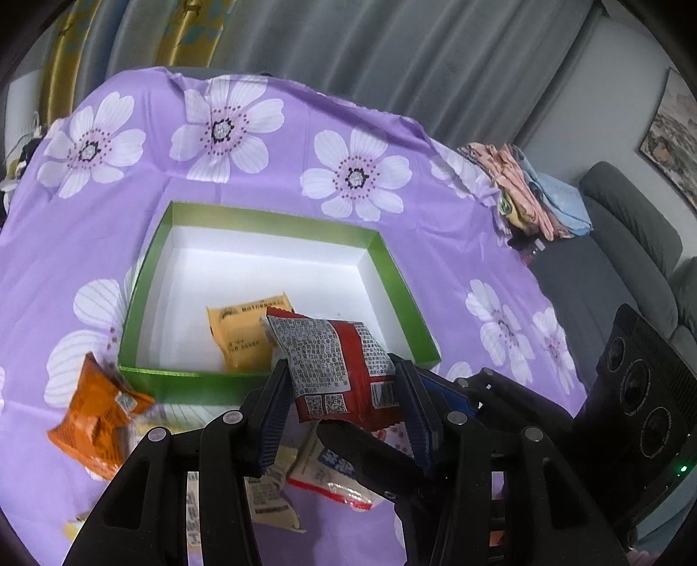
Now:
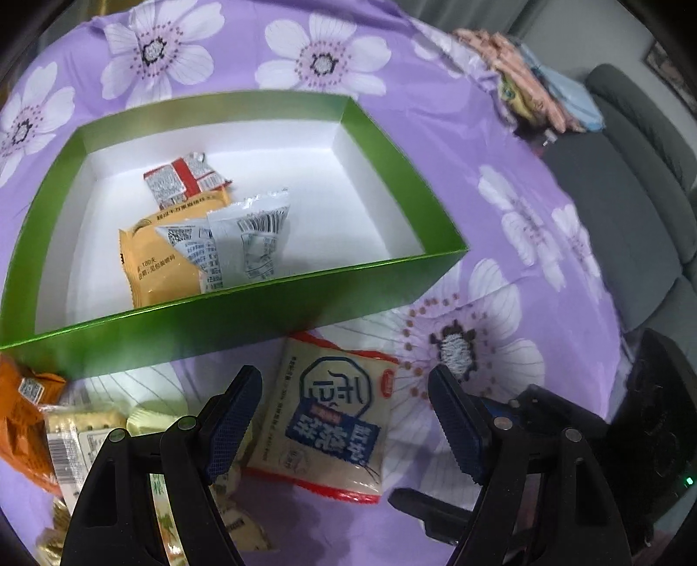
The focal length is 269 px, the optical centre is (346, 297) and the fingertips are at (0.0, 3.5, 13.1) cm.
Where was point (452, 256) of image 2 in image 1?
[430, 364]
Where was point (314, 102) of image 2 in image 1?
[351, 233]
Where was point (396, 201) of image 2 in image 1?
[397, 317]
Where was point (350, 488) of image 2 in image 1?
[352, 496]
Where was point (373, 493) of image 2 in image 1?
[367, 502]
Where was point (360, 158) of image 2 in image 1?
[377, 279]
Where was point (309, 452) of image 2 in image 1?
[331, 471]
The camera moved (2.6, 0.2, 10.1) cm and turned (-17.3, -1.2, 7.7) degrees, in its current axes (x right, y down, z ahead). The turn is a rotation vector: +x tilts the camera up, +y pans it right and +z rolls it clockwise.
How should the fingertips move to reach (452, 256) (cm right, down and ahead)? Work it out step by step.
Match in image 1: (430, 364)
Lens distortion: small
Corrected for the turn = (430, 364) rotated by (17.3, 1.2, -7.7) degrees = (437, 270)
Parallax in x = 437 - 452 = -15 px
Pixels from centre = 437 - 346 = 91 px
Depth = (focal length × move right - pixels from centre × move ahead) / parallax = (269 × 2.6 - 91 × 10.1) / (-15) = (699.4 - 919.1) / (-15) = -219.7 / (-15) = 14.6 cm
Right of the camera ≈ 6.2 cm
Down from the camera ≈ -2.4 cm
From the fingertips = (right, down, depth) - fingertips = (6.2, -2.4, 14.6) - (0.0, 3.5, 13.1) = (6.2, -5.9, 1.5) cm
Between the fingers? no
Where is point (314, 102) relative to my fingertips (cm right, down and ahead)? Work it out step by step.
Match in image 1: (351, 233)
Lens distortion: too large to triangulate
Estimated depth ≈ 20.6 cm
Right of the camera ≈ -3.0 cm
Down from the camera ≈ -18.5 cm
From the fingertips = (right, down, depth) - fingertips = (-3.0, -18.5, 20.6) - (0.0, 3.5, 13.1) = (-3.0, -22.0, 7.5) cm
Between the fingers? no
